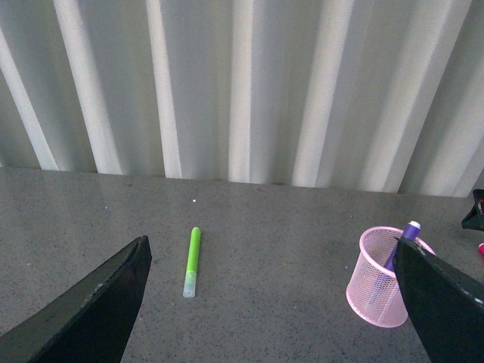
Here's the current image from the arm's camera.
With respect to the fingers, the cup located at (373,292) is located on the right.
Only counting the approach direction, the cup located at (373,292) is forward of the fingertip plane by 173 mm.
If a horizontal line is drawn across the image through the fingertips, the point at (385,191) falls above it.
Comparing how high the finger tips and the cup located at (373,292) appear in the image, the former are higher.
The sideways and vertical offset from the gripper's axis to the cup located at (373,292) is 152 mm right and 225 mm down.
